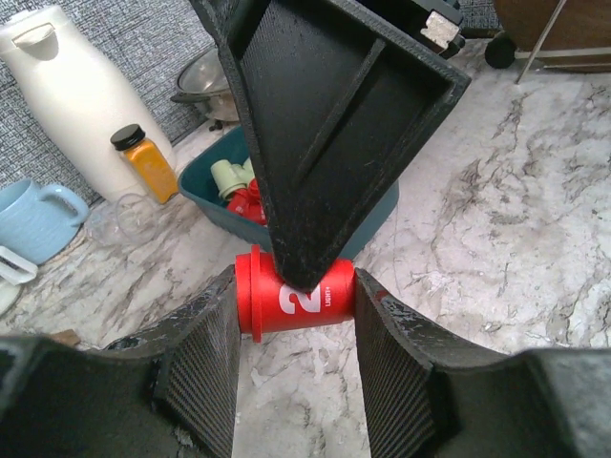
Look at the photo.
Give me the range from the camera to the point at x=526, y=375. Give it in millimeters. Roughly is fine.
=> About 38 mm.
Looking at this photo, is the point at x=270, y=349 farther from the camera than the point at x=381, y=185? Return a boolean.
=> True
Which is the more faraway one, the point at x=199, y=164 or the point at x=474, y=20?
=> The point at x=474, y=20.
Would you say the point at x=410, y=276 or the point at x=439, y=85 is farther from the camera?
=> The point at x=410, y=276.
